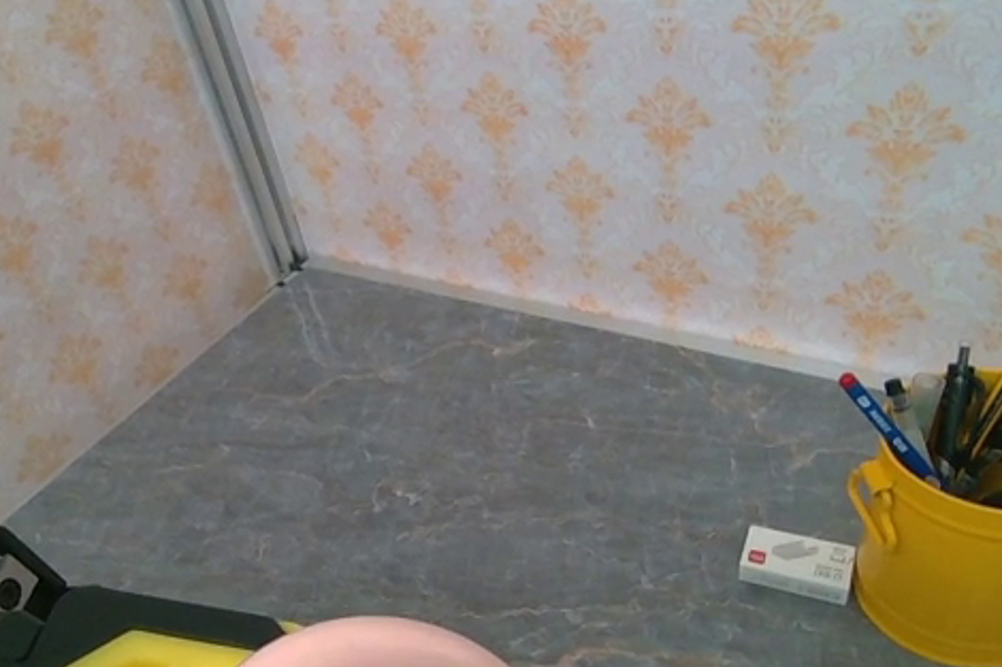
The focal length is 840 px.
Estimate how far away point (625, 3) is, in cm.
53.8
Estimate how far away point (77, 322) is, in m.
0.760
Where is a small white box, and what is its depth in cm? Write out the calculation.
Pixel: (796, 563)
Opposite edges: (791, 591), (803, 537)
Size in the image = √((803 − 791)² + (591 − 537)²) = 55 px
True size ≈ 3.2 cm
Depth = focal length × true size / size in the image = 840 × 3.2 / 55 = 48.9 cm
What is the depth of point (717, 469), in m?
0.534
